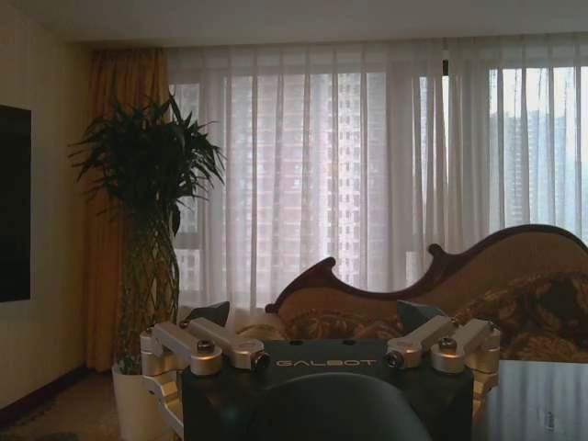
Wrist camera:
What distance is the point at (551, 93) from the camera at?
2.446 m
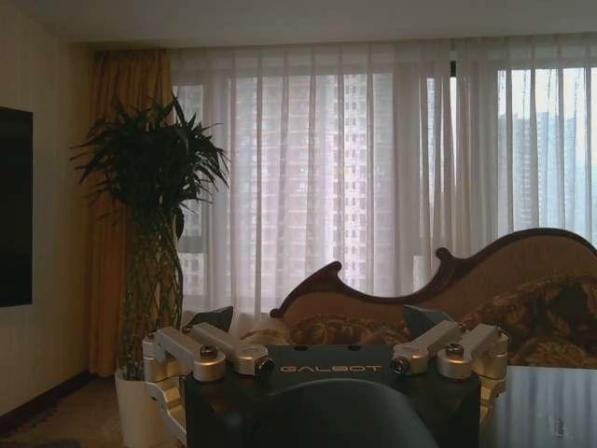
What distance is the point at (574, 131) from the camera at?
2.431 m
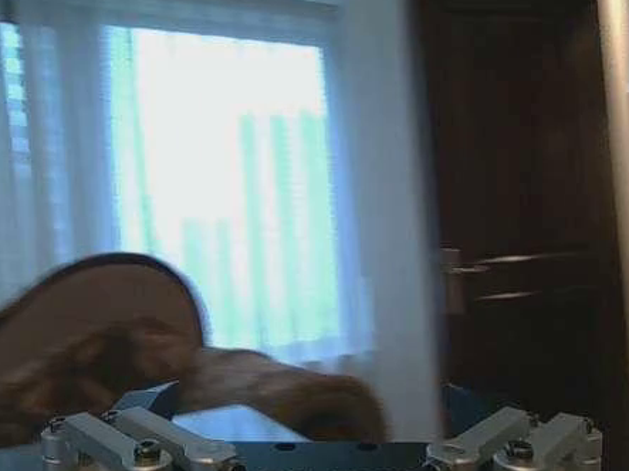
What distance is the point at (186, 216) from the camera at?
2.335 m
